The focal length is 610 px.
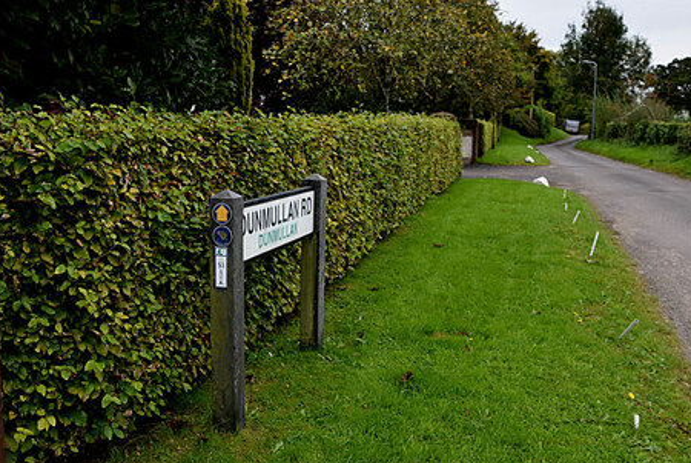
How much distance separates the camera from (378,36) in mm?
15468

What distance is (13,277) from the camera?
2898mm

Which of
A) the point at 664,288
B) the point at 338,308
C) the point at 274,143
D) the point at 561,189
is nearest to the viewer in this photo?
the point at 274,143

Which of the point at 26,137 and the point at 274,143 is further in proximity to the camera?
the point at 274,143

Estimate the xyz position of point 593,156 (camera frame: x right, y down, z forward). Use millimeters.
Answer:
(15133, -4589, 36770)

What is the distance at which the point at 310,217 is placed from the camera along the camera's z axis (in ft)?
16.7

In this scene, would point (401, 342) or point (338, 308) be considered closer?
point (401, 342)

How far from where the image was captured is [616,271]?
8.00 metres

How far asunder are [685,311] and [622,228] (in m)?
5.28

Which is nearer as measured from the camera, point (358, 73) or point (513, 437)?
point (513, 437)

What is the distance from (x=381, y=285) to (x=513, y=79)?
35.7 metres

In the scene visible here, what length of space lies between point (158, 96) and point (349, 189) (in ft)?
7.76

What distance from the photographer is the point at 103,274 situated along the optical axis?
10.6ft

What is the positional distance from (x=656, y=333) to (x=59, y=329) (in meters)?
5.28

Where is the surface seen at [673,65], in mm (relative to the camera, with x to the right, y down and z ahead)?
(40578, -20519, 74454)

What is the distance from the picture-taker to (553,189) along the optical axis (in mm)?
16178

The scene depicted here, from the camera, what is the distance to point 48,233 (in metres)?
3.03

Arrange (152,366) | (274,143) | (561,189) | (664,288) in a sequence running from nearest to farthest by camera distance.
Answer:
(152,366) < (274,143) < (664,288) < (561,189)

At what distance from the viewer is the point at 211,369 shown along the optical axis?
4.41 metres

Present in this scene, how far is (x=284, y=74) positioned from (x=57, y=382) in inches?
535

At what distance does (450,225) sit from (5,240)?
333 inches

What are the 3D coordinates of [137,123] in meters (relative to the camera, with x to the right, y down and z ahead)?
(-1.21, -0.62, 3.54)

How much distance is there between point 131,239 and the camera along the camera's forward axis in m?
3.46
